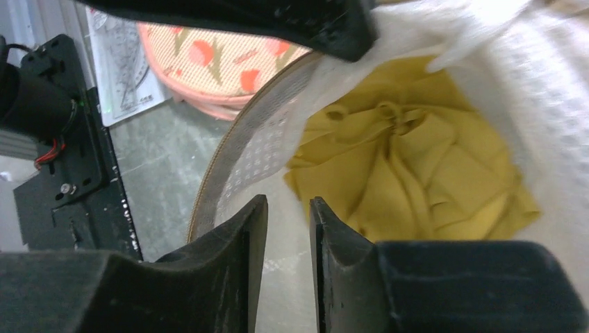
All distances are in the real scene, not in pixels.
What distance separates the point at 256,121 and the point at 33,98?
293mm

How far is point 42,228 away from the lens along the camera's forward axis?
1.025ft

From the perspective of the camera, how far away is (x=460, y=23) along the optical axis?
8.2cm

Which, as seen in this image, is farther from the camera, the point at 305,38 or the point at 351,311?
the point at 305,38

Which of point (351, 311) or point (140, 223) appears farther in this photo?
point (140, 223)

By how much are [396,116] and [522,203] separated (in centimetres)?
10.1

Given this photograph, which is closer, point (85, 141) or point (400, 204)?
point (400, 204)

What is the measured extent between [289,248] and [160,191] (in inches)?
5.53

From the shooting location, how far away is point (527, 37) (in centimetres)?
8.0

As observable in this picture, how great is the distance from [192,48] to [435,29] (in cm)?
23.8

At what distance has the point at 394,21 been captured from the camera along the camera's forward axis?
0.087 m

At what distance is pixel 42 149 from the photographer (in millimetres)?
323

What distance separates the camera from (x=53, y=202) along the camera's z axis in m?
0.312

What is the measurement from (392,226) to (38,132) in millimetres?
347

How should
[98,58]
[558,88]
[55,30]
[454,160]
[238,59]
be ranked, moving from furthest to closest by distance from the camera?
[55,30] > [98,58] > [238,59] > [454,160] > [558,88]

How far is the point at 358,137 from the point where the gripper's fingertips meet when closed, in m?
0.091

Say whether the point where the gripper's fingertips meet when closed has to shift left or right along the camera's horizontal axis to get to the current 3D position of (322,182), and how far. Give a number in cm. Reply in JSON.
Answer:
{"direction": "right", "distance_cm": 2.3}

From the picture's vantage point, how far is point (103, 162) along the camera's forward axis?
0.312 metres

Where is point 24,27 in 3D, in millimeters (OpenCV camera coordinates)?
(-349, -175, 378)

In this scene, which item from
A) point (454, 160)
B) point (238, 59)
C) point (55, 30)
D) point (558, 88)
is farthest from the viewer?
point (55, 30)

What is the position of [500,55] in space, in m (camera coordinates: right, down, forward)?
(0.057, -0.031, 0.084)

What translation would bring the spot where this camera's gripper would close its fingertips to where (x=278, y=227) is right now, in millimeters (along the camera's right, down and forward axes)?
(-13, 36, 112)

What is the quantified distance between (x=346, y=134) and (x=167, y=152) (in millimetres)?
187

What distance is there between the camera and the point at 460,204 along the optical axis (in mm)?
204

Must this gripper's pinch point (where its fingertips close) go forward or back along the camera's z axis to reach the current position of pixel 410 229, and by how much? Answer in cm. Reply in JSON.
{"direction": "forward", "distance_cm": 5.6}

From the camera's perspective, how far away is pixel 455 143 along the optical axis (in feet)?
0.676

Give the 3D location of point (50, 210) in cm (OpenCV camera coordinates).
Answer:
(-26.3, 4.8, 31.3)
